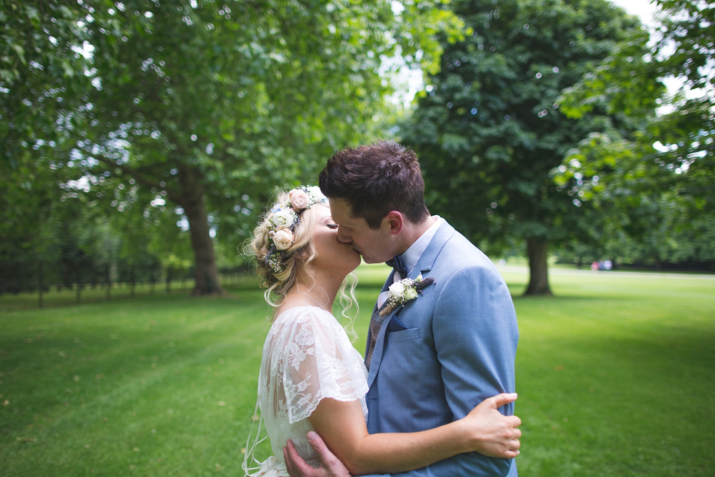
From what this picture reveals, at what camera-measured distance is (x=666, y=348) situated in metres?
8.77

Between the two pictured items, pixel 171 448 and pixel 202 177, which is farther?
pixel 202 177

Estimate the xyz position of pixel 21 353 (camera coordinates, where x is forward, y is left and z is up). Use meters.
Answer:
(8.00, 6.90, -2.36)

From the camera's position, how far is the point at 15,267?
50.2 feet

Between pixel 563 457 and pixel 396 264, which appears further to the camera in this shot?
pixel 563 457

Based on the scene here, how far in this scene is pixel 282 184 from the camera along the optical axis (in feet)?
48.8

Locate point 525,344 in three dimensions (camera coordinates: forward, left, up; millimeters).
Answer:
(9315, -3972, -2506)

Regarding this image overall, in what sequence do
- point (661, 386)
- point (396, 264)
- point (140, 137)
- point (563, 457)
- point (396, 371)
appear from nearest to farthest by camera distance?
point (396, 371)
point (396, 264)
point (563, 457)
point (661, 386)
point (140, 137)

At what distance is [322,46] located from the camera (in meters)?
7.73

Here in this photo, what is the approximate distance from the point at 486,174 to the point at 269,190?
985cm

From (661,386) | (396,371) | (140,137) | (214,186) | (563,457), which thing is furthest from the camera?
(214,186)

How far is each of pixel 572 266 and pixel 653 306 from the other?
205ft

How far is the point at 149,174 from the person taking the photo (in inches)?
699

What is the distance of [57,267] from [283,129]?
509 inches

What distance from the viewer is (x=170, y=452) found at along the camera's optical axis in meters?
4.35

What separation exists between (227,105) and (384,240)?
340 inches

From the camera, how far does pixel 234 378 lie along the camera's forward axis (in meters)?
6.84

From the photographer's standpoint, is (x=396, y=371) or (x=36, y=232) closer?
(x=396, y=371)

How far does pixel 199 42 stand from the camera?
6949 millimetres

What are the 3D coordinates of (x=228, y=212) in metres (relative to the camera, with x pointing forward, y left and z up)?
(19.47, 6.38, 1.29)

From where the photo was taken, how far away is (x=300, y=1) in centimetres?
734

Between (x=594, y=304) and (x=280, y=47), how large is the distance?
15.4m

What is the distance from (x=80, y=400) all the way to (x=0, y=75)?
4.38 meters
